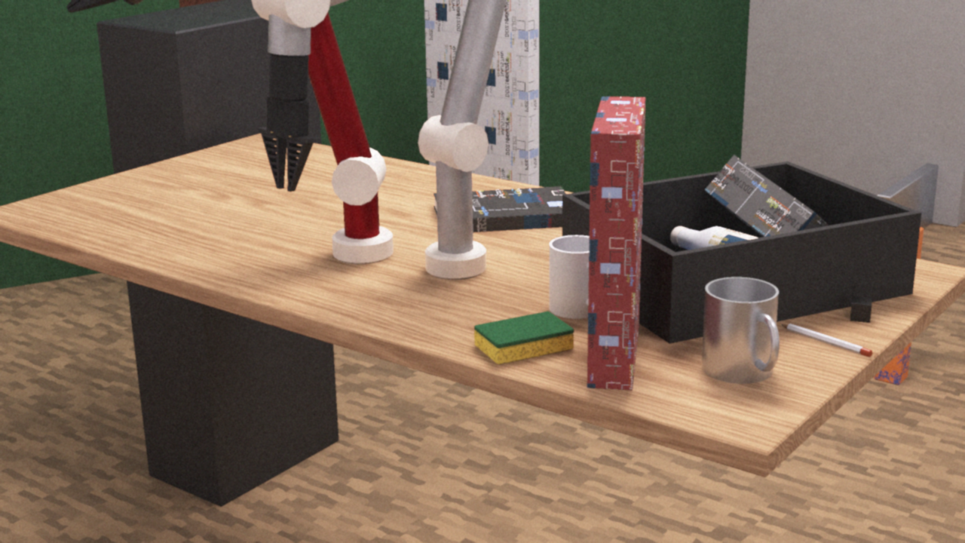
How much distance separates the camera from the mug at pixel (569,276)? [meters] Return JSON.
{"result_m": 1.73}

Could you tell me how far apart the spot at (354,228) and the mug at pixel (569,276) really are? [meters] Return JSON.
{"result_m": 0.40}

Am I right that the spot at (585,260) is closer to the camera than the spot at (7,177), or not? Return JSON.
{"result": true}

